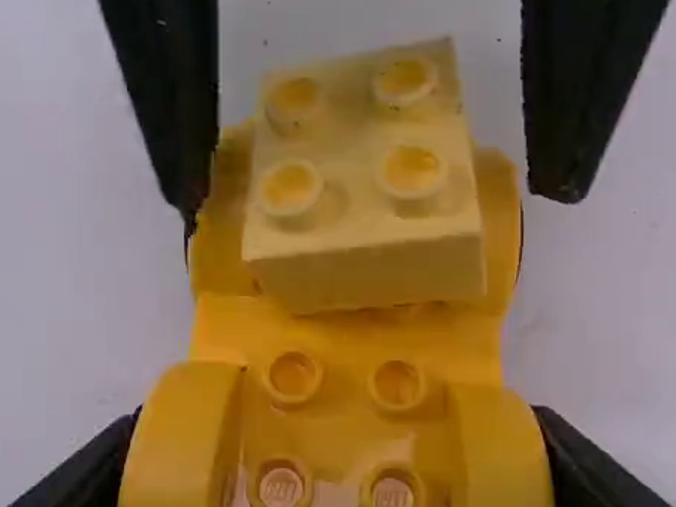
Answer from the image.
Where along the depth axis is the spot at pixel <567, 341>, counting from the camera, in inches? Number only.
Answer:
4.7
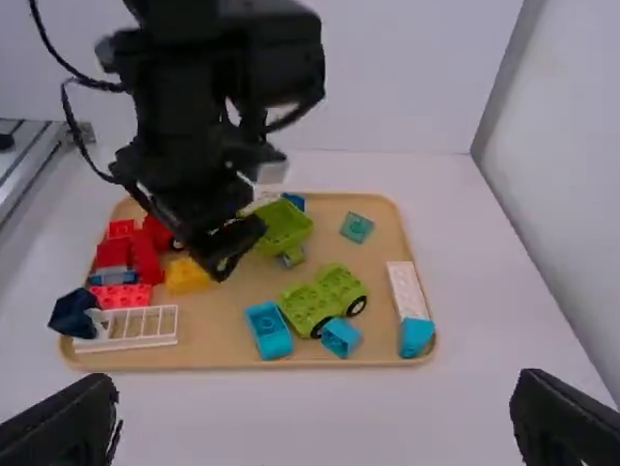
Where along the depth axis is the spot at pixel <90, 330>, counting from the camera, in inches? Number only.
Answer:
15.4
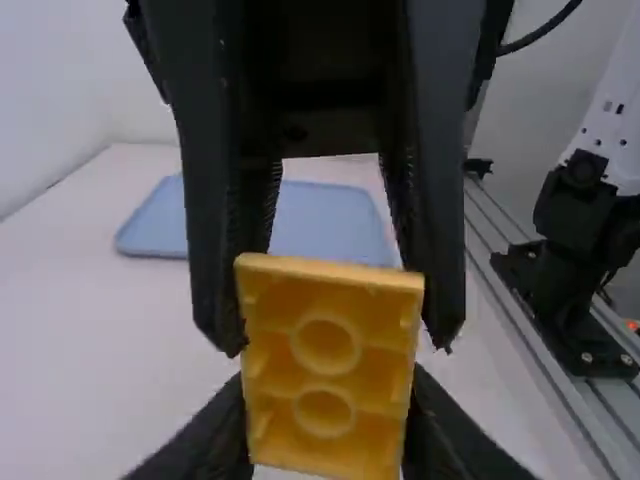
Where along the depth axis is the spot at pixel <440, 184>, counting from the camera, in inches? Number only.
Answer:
2.5
